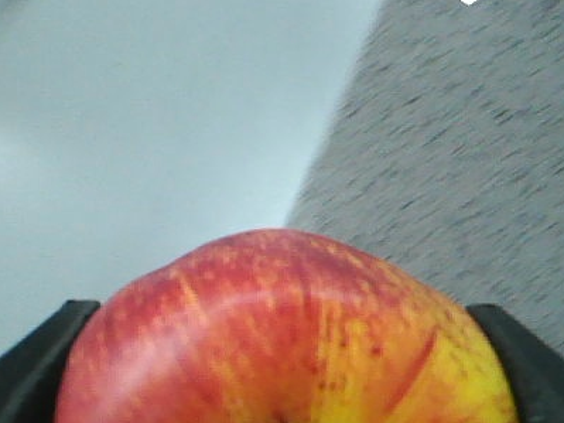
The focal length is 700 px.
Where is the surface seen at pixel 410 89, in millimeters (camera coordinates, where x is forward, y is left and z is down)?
(285, -53, -50)

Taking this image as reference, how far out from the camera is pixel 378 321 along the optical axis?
0.088 m

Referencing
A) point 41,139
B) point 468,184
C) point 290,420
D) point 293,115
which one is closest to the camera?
point 290,420

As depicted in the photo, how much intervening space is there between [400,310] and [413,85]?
0.684 ft

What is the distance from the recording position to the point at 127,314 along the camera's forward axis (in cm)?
9.2

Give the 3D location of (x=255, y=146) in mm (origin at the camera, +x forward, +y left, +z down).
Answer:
(1210, 47, -113)

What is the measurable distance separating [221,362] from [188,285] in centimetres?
1.2

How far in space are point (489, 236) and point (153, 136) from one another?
3.432ft

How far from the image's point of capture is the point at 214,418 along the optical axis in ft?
0.273

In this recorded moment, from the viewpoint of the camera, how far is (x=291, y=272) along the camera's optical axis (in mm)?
91

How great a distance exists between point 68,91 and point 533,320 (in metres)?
1.187

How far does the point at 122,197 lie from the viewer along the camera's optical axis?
1.247 metres

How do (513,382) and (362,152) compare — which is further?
(362,152)

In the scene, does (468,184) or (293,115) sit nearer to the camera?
(468,184)

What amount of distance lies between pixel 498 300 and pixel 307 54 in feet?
3.306

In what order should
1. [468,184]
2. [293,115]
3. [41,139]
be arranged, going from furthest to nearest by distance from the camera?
[41,139]
[293,115]
[468,184]

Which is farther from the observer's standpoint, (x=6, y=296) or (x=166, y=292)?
(x=6, y=296)

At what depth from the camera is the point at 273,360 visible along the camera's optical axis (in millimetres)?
84

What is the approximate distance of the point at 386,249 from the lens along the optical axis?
0.274 metres

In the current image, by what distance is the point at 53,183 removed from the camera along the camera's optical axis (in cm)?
127.8

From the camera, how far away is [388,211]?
276mm

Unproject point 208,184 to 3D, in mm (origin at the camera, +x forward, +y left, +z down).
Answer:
(1218, 128, -47)
